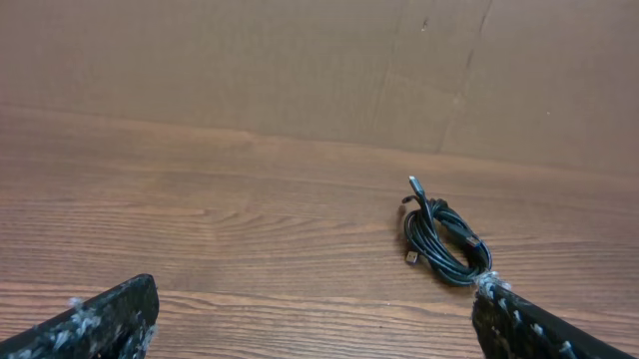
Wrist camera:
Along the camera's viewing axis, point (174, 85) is 22.1 inches out.
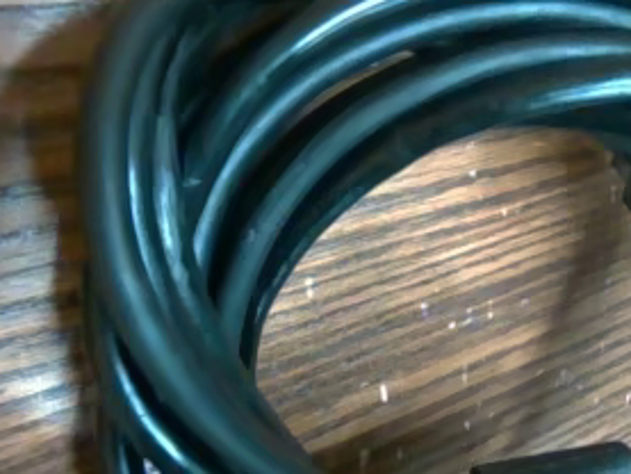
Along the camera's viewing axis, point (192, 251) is 3.3 inches out.
